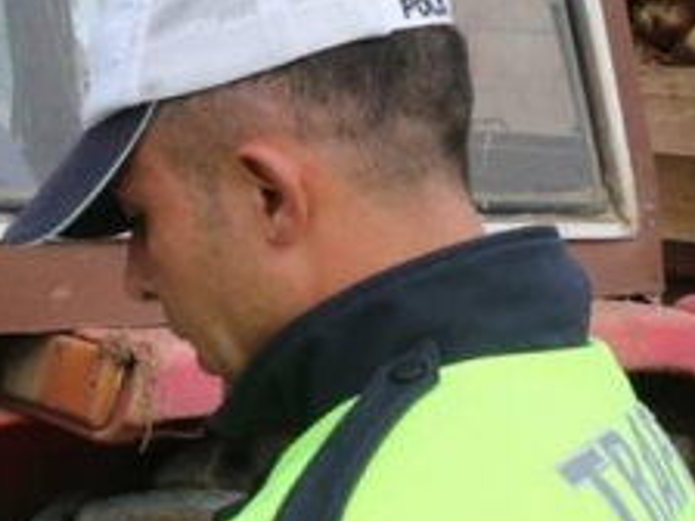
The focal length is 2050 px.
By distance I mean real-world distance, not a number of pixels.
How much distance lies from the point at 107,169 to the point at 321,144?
0.47ft

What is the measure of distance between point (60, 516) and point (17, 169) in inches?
15.7

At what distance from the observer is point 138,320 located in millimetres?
2258

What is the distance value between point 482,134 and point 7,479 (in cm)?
74

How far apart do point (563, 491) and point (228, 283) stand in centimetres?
27

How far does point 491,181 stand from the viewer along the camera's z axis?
8.58 feet

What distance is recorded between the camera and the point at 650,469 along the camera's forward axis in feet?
4.21

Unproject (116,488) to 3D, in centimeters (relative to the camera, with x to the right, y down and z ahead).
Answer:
(-27, 27, 239)

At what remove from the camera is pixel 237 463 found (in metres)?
2.30

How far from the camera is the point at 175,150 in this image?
1298 mm

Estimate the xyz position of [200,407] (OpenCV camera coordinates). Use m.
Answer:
(-0.15, 0.15, 2.12)

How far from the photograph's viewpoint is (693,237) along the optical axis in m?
4.58

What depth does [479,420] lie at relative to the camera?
1.14 metres

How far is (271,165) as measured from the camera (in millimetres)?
1259

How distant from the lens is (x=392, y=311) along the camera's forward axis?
1226mm

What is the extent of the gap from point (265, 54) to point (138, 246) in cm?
18

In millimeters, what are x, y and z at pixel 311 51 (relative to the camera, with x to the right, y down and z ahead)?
(-22, -128, 1269)
